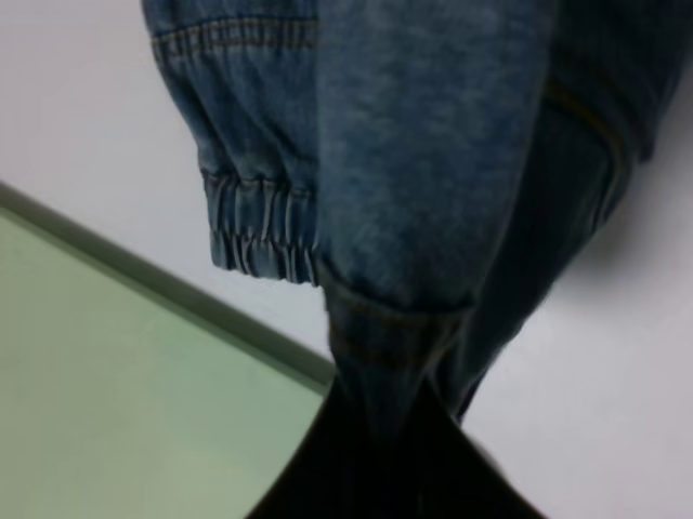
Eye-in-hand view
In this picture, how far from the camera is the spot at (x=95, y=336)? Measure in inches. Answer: 12.2
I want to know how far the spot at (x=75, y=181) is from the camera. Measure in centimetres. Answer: 29.8
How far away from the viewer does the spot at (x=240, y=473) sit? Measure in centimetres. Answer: 29.4
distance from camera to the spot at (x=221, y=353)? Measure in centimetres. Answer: 28.4
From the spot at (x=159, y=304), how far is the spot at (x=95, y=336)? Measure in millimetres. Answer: 43
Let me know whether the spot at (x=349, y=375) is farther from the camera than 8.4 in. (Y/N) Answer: N
